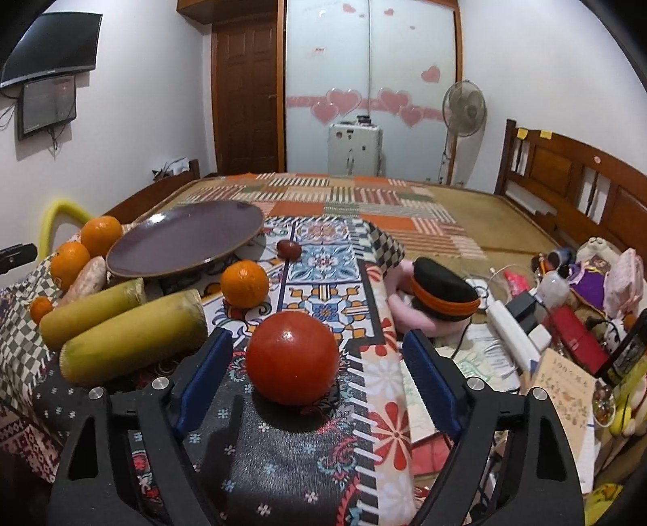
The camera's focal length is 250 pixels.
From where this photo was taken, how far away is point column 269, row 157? 2.56 meters
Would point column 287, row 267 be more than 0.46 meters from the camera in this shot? No
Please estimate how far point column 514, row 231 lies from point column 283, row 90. 1.90 meters
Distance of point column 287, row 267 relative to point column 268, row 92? 2.71 meters
